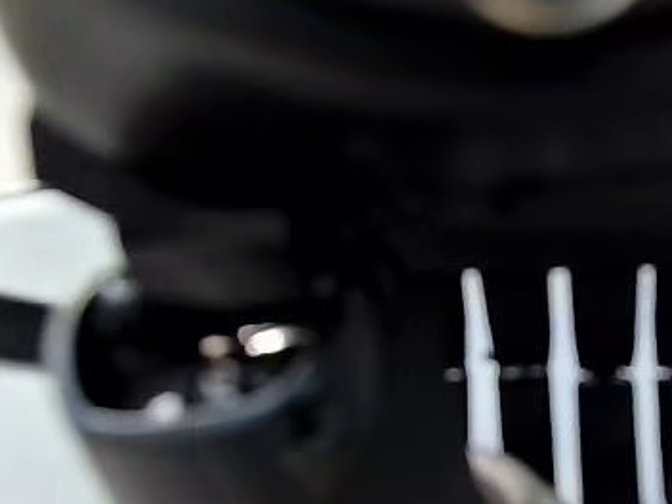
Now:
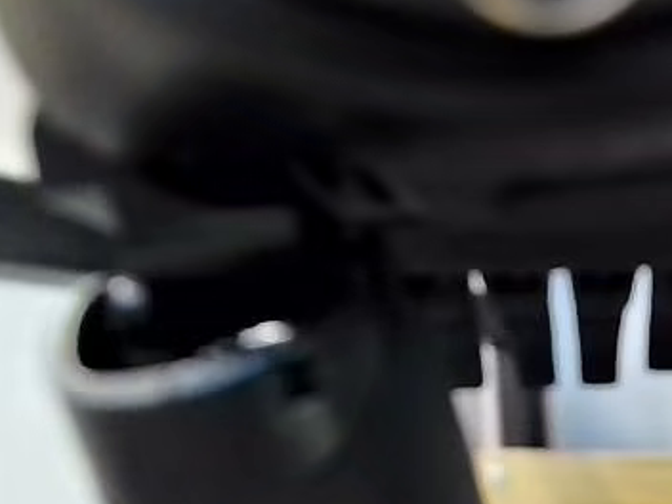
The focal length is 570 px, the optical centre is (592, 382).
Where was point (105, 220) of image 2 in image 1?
on the gripper
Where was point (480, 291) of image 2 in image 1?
on the gripper
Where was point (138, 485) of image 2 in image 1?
on the gripper
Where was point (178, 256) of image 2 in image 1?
on the gripper
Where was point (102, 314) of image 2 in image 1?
on the gripper
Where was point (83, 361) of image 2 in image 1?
on the gripper
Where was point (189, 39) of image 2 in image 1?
on the gripper
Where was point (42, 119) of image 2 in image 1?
on the gripper
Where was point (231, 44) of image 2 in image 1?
on the gripper
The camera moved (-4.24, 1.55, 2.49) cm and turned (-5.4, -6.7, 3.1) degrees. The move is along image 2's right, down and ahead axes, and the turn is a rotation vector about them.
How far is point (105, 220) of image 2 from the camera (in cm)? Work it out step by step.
Match in image 1: it moves with the camera, so can't triangulate
Depth by eye ≈ 5.4 cm
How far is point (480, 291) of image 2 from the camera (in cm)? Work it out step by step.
Match in image 1: it moves with the camera, so can't triangulate
Depth by eye ≈ 10.7 cm
